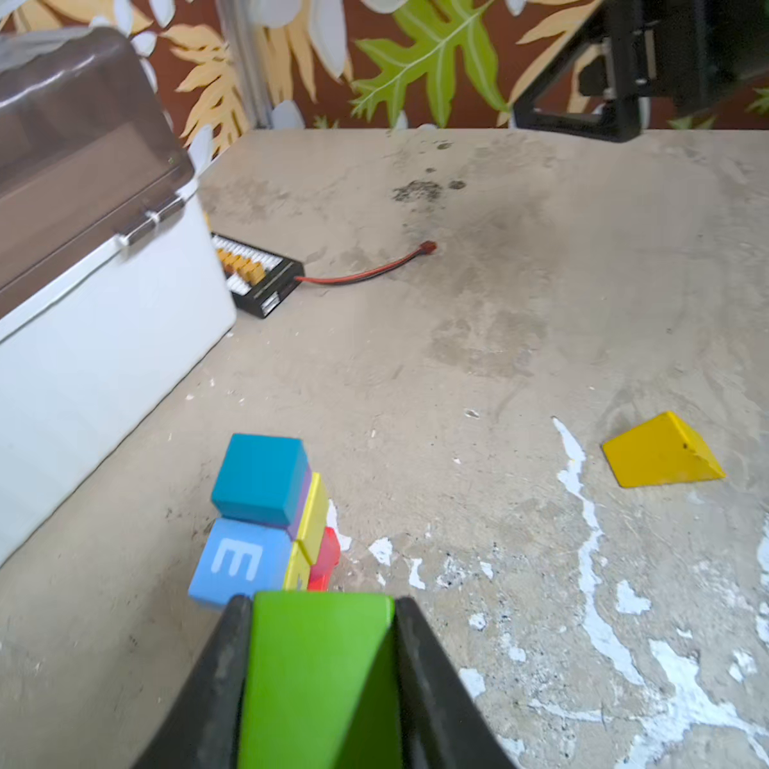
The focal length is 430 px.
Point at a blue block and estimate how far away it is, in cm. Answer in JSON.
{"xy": [244, 562], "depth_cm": 16.2}
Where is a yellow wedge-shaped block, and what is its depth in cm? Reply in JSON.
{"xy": [659, 452], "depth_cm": 24.7}
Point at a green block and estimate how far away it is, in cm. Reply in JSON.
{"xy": [321, 698], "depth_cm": 7.7}
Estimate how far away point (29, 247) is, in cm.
24.3
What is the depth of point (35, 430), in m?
0.274
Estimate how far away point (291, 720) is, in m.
0.076
